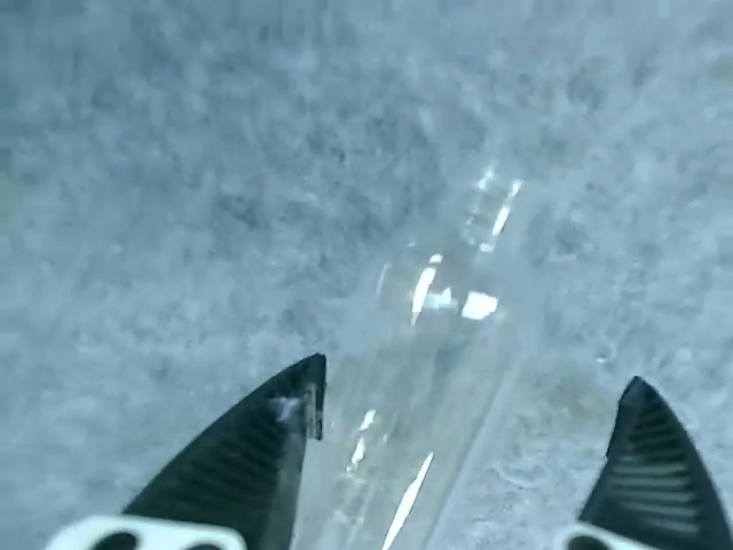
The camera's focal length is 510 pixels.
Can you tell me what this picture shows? A clear, empty bottle lies on a mottled grey surface between the two dark, ridged fingers of an open gripper.
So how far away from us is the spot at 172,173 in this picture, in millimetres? 125
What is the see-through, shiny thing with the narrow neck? A clear bottle
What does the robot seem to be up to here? It seems to be lining up its open gripper to grasp something.
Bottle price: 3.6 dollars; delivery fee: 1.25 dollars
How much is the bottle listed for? 3.6 dollars
